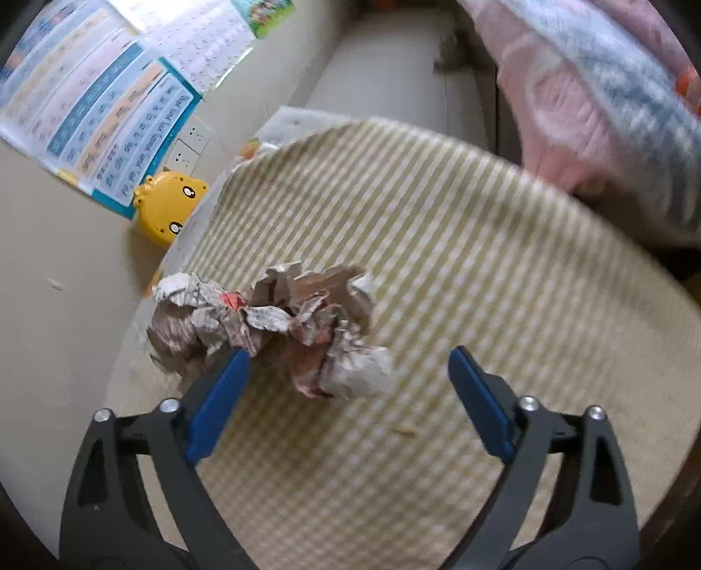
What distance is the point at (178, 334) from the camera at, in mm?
Close to 127 mm.

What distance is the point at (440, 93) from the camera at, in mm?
Close to 772 mm.

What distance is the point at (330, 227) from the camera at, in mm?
Close to 183 mm.

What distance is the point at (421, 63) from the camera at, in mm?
Close to 870 mm.

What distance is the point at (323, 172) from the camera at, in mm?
Close to 200 mm.

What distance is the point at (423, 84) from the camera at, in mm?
Close to 818 mm.

